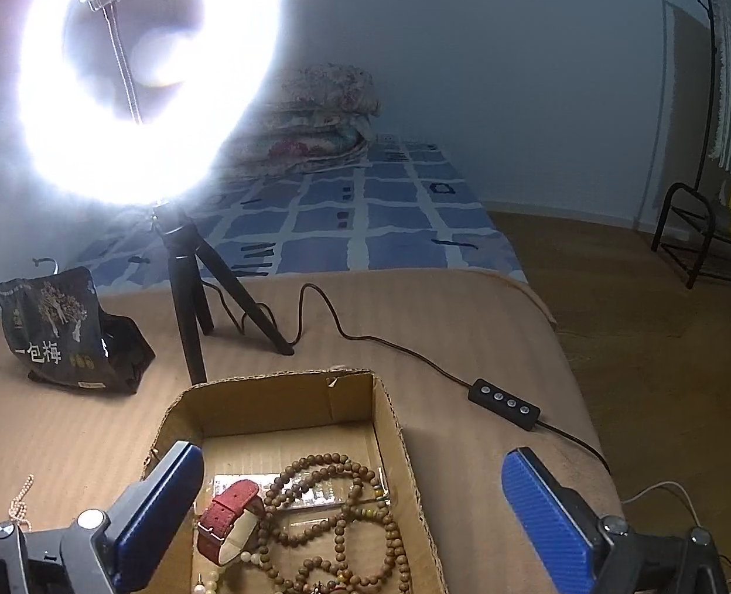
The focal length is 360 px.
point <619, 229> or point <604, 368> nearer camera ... point <604, 368>
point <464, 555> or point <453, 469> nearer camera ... point <464, 555>
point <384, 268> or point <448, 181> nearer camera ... point <384, 268>
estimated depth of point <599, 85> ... 1160 millimetres
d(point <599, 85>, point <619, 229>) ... 744 millimetres
